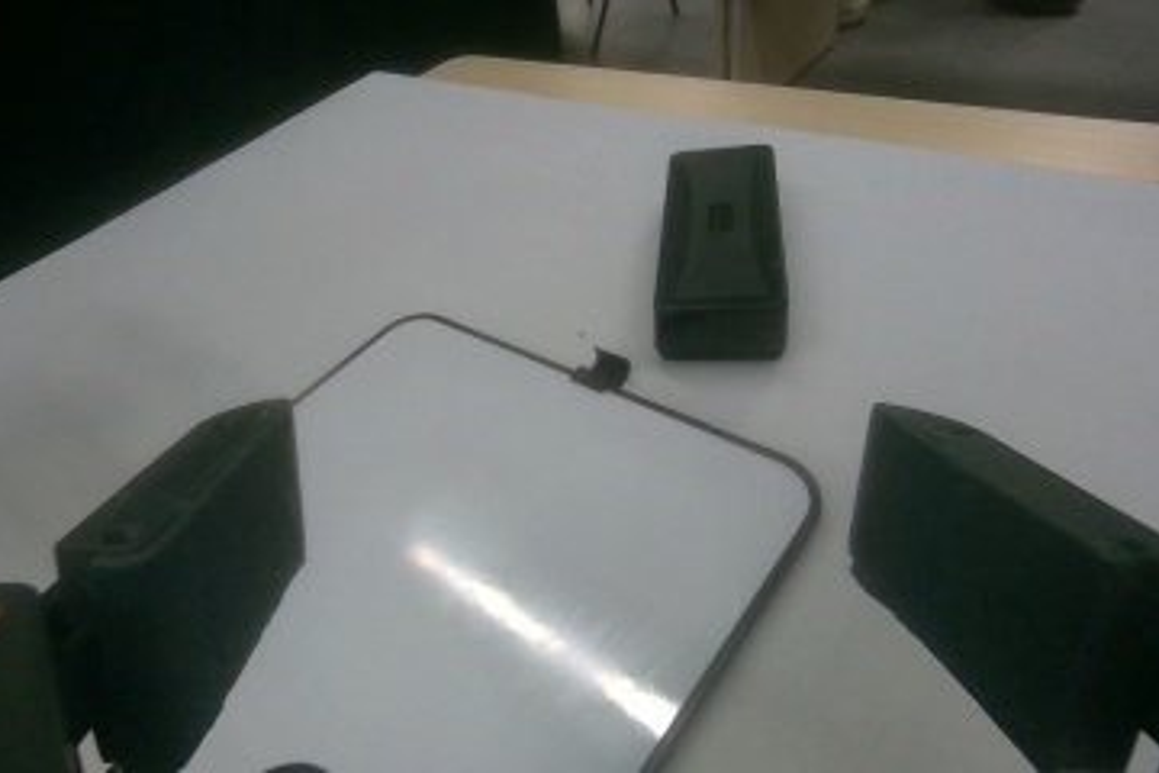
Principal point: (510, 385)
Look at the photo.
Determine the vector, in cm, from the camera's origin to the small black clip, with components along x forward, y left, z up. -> [28.2, -3.5, 0.4]
